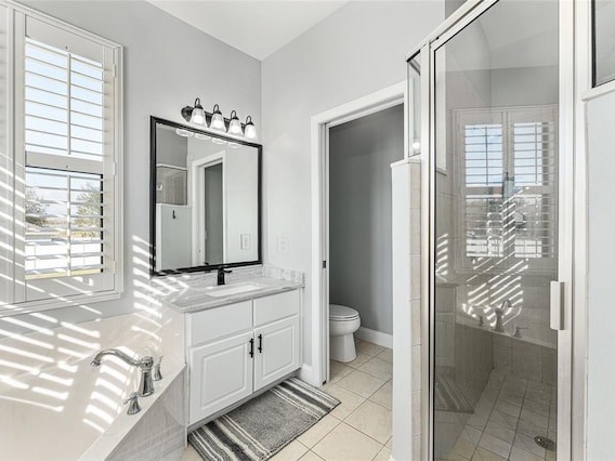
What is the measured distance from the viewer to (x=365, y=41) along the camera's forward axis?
1.87 metres

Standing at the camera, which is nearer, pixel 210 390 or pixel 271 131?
pixel 210 390

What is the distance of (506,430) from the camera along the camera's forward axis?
0.95 m

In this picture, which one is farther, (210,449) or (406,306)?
(210,449)

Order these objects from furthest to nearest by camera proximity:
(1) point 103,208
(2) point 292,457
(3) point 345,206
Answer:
(3) point 345,206
(1) point 103,208
(2) point 292,457

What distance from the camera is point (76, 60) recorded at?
169 cm

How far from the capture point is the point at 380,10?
1776 mm

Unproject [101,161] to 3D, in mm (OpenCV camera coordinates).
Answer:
(-1283, -430, 1773)

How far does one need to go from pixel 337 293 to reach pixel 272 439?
1.87 m

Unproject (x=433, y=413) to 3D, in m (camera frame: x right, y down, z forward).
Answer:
(0.59, 0.85, 1.26)

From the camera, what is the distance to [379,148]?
2.92 metres

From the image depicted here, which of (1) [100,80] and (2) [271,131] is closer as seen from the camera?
(1) [100,80]

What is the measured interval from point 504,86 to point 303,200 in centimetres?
155

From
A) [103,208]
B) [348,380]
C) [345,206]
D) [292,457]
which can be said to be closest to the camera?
[292,457]

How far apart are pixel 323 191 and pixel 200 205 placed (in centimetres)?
99

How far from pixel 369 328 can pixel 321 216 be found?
62.3 inches

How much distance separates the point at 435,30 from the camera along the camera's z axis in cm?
121

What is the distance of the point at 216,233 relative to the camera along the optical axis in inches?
92.7

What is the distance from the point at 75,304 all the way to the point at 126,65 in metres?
1.55

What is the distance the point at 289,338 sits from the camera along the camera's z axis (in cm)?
222

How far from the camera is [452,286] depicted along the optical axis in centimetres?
119

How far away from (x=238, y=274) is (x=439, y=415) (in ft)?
5.82

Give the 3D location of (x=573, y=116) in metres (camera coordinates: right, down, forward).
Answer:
(0.74, -0.32, 0.74)
